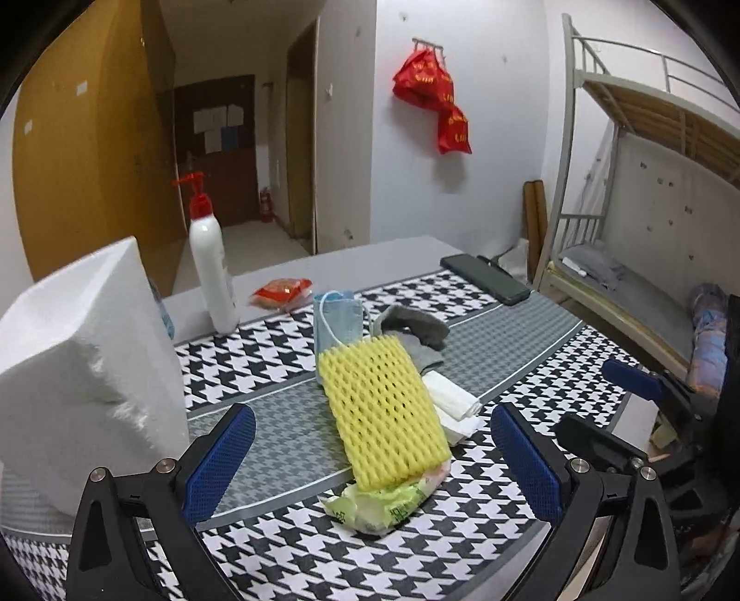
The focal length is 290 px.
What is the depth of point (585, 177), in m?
1.505
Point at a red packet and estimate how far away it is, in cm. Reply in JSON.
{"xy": [280, 291], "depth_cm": 37.7}
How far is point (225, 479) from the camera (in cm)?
8.0
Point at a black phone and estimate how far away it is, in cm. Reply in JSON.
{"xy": [486, 280], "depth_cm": 44.5}
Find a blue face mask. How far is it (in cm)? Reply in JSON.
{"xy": [338, 319], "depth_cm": 23.2}
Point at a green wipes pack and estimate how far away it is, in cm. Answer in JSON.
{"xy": [382, 504], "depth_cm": 14.7}
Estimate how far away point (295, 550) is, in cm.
14.4
